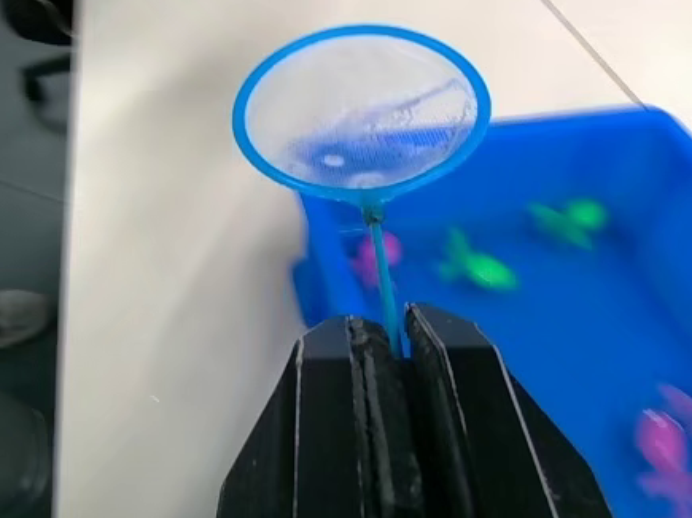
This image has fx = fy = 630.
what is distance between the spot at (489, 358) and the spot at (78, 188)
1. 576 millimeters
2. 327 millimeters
2
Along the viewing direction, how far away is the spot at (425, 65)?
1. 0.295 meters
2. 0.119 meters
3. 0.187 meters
3
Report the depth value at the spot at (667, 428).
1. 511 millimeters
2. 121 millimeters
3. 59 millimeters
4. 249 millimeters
4
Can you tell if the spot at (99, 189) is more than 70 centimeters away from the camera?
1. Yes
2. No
2
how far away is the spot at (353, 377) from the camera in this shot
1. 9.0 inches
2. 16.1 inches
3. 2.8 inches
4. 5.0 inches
3
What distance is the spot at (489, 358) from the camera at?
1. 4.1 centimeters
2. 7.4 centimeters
2
